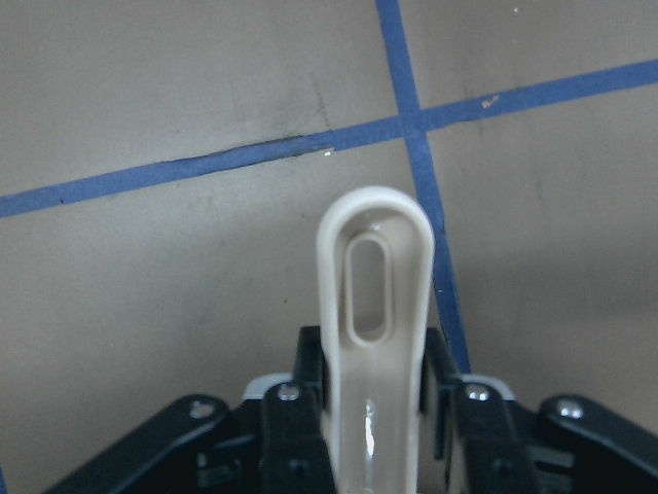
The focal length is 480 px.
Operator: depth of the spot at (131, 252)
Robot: around 8.9 inches
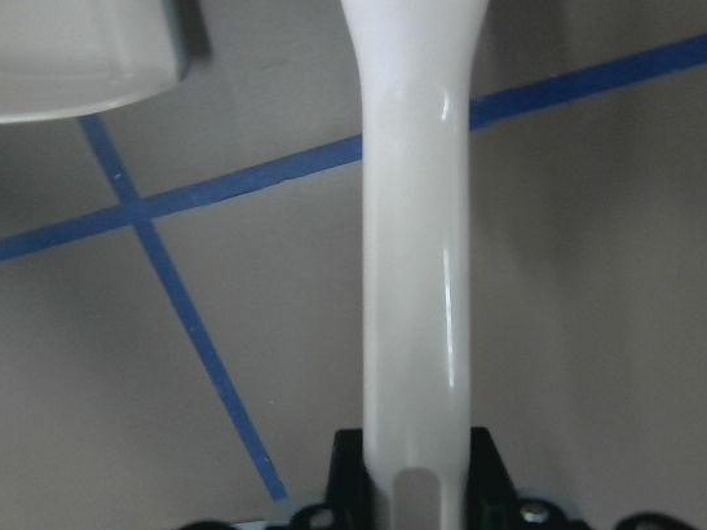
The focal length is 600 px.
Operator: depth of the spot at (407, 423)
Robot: around 5.2 inches
